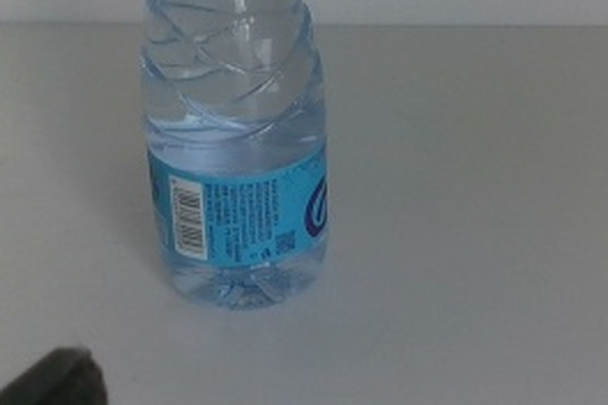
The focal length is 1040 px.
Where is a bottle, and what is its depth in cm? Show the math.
Position in the image: (229, 56)
Endpoints: (141, 78), (320, 73)
Apparent size = √((320 − 141)² + (78 − 73)²) = 179 px
Real size ≈ 6.3 cm
Depth = focal length × real size ÷ apparent size = 1040 × 6.3 ÷ 179 = 36.6 cm
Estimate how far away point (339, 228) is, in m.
0.463
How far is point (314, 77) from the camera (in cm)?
37.6
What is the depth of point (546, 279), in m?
0.435
